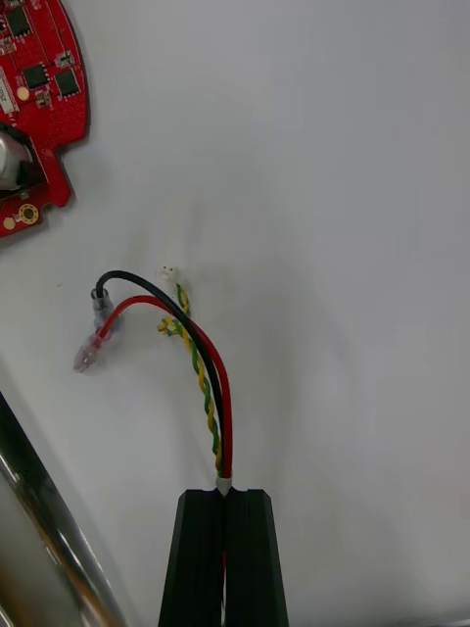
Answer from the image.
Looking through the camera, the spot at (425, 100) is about 10.2 centimeters away.
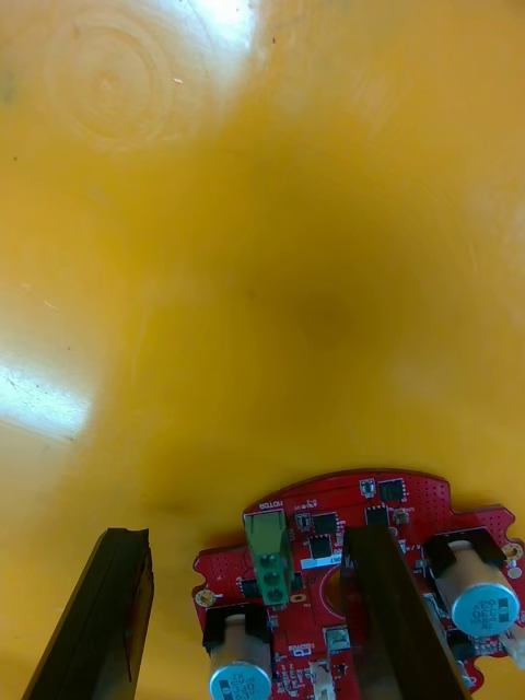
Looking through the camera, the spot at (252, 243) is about 8.6 centimeters away.
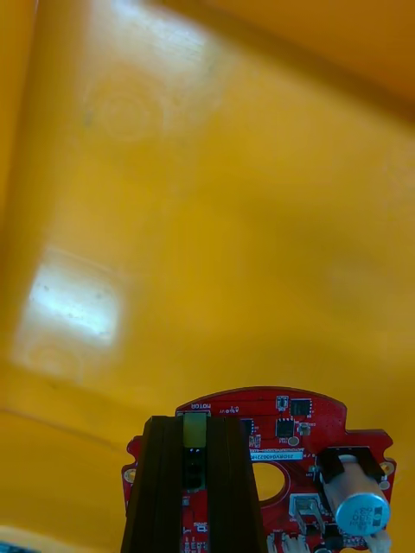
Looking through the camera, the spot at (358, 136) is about 15.8 centimeters away.
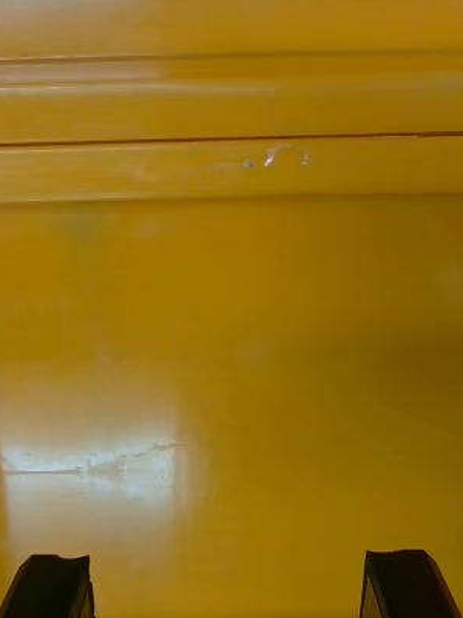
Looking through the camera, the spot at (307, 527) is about 28.9 centimeters away.
